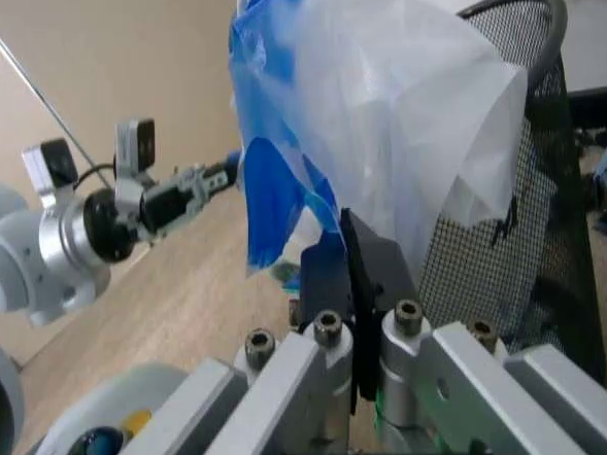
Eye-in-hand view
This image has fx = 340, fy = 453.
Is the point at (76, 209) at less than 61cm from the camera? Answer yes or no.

yes

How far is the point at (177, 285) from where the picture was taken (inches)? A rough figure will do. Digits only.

54

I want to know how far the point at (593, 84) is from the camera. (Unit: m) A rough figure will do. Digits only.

0.48

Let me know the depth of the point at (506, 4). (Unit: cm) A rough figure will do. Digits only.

27

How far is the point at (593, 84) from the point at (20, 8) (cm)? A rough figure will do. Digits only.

228

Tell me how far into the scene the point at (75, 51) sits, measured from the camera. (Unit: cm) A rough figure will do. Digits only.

177

